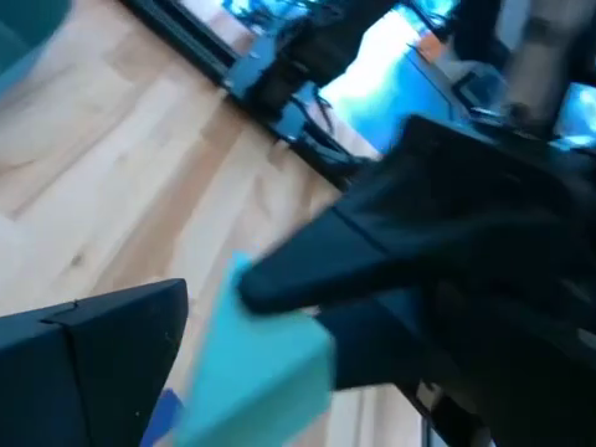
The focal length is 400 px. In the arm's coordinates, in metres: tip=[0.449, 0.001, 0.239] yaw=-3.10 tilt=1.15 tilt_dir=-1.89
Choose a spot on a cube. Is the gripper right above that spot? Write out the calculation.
Cube: pixel (246, 361)
Going straight down, the gripper lands at: (313, 297)
Error right in the picture ≈ -0.019 m
Error up in the picture ≈ -0.020 m
Picture right, in the arm's axes = (cos(yaw), sin(yaw)) = (cos(-3.10), sin(-3.10)) = (-0.999, -0.042)
Picture up, in the arm's axes = (-sin(yaw), cos(yaw)) = (0.042, -0.999)
Move = error right × picture right + error up × picture up = -0.019 × (-0.999, -0.042) + (-0.020) × (0.042, -0.999) = (0.018, 0.021) m
Target = tip + move = (0.449, 0.001) + (0.018, 0.021) = (0.467, 0.022) m
Distance to move = √(0.018² + 0.021²) = 0.028 m
Lined up (within 0.02 m)? 0.028 ≥ 0.02, so no
